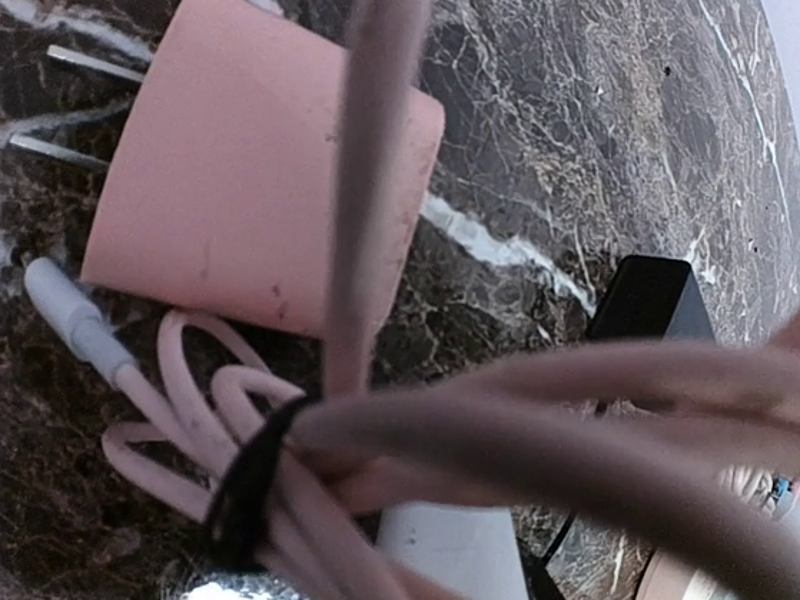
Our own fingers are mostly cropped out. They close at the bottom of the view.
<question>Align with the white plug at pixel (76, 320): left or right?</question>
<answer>Left</answer>
